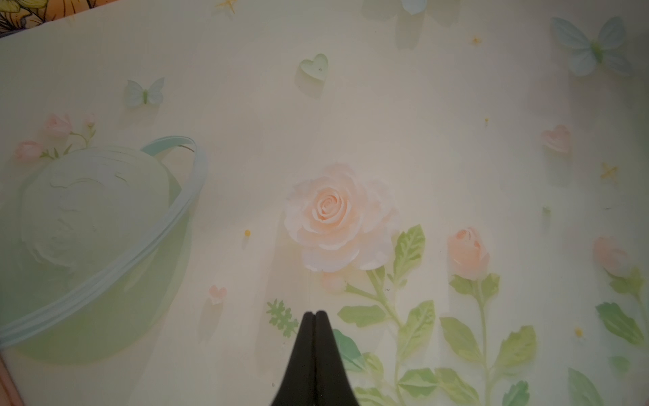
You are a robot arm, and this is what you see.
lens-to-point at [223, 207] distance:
23.8 centimetres.
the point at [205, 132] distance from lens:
25.3 centimetres.
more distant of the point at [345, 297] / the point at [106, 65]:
The point at [106, 65].
